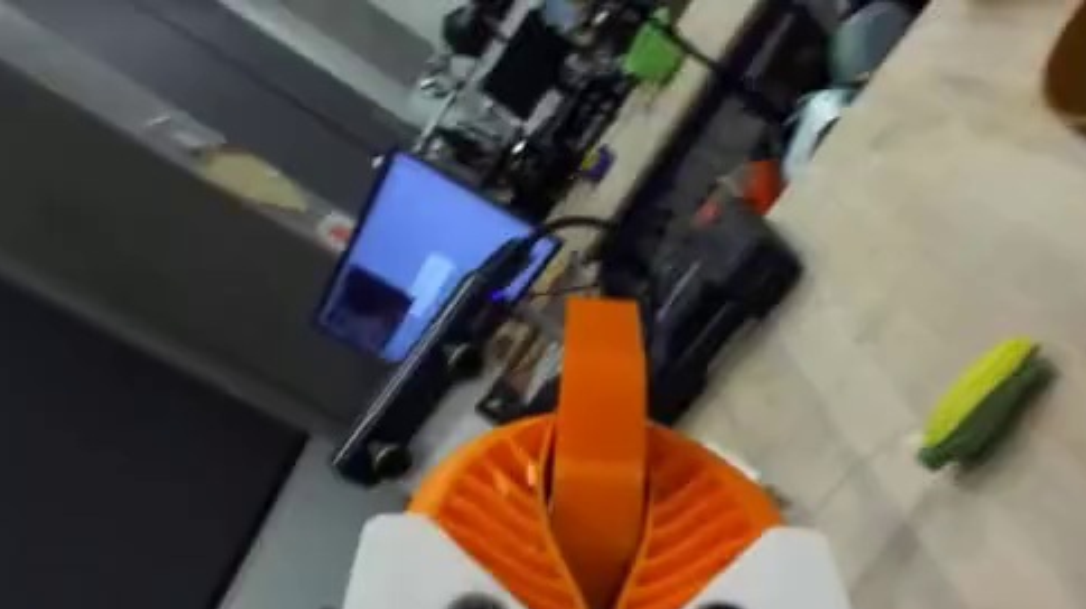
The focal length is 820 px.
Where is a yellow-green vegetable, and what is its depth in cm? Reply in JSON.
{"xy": [984, 397], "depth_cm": 45.9}
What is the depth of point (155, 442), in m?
3.03
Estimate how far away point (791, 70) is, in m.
2.64
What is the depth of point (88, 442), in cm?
283.9
